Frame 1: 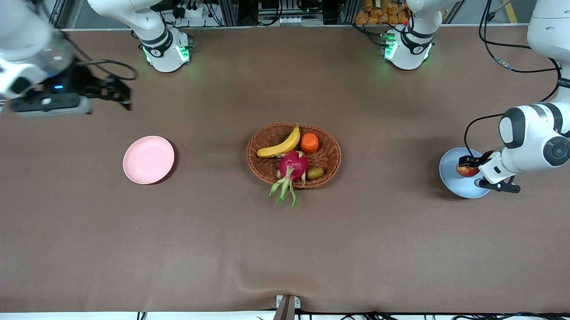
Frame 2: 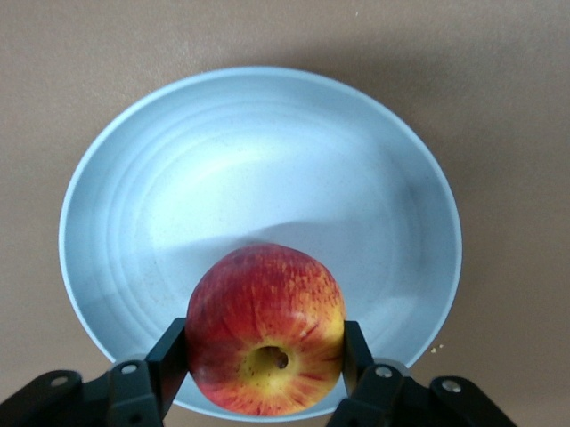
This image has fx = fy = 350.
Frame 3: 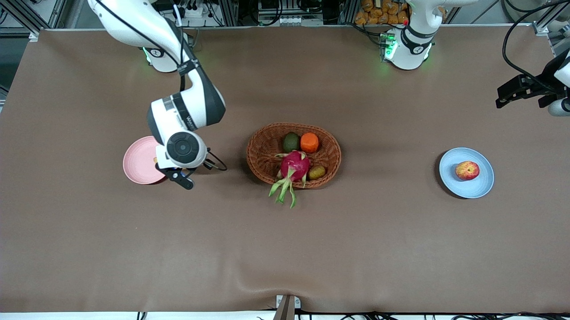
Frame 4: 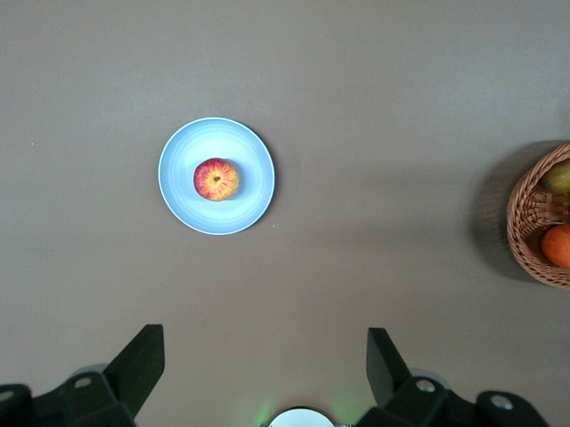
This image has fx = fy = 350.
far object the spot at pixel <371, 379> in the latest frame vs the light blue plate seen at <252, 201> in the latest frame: light blue plate seen at <252, 201> in the latest frame
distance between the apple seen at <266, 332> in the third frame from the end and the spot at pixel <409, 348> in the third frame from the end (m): 0.104
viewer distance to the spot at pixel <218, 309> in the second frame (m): 0.132
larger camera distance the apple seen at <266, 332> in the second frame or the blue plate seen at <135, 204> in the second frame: blue plate
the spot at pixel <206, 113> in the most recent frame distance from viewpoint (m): 0.583
